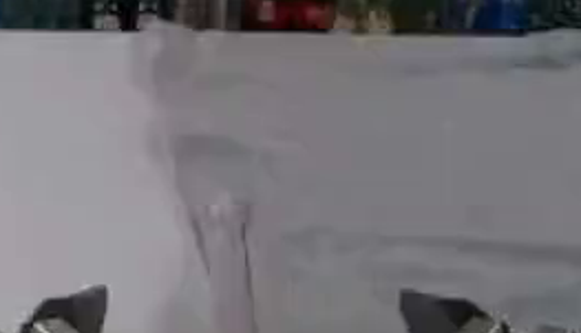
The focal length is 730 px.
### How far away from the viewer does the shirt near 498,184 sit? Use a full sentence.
The estimated depth of the shirt near 498,184 from the camera is 0.399 metres.

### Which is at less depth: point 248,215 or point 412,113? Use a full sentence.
Looking at point 248,215 and point 412,113, what sits nearer the lens is point 248,215.

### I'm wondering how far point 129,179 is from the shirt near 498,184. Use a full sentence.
A straight line from the shirt near 498,184 to point 129,179 would be 0.193 metres long.

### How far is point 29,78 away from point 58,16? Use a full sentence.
The estimated distance from point 58,16 to point 29,78 is 0.837 metres.

